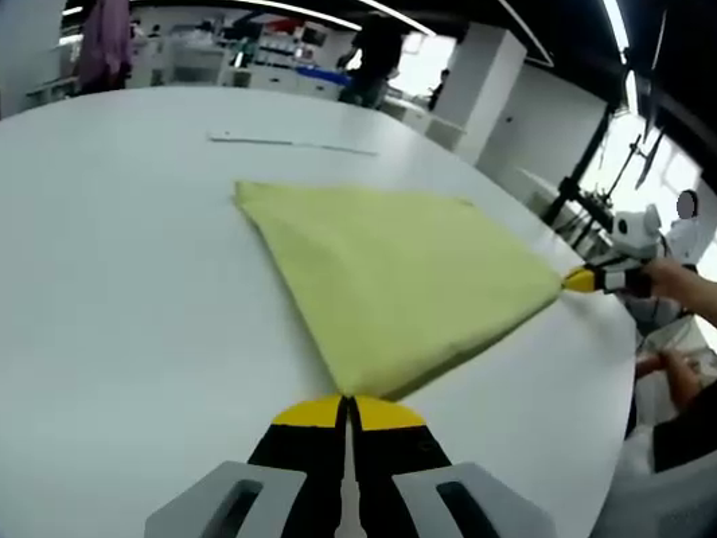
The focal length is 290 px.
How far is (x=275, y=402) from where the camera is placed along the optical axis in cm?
12.1

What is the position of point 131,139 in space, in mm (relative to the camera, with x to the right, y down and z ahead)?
(-317, -187, 275)

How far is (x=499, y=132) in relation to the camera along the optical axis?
4.261m

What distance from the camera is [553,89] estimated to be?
326.2 cm

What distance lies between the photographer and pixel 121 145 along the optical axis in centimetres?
25.4

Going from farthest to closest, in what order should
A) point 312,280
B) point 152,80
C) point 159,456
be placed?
point 152,80
point 312,280
point 159,456

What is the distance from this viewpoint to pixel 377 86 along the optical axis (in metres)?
2.064

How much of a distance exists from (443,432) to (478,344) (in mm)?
80

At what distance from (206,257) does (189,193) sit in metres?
0.095

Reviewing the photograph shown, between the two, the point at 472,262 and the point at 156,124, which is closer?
the point at 472,262

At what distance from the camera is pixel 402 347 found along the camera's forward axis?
15.7cm

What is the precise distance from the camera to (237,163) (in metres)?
0.297

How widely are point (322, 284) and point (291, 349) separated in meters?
0.049

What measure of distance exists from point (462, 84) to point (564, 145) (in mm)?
1931

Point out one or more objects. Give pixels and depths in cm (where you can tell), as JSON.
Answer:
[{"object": "yellow garment", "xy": [396, 276], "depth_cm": 20.8}, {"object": "white bench", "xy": [80, 296]}]

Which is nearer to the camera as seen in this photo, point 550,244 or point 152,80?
point 550,244

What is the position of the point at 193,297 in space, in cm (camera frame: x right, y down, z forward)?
(-9.7, 1.7, 14.7)

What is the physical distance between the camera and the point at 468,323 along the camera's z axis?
197 millimetres
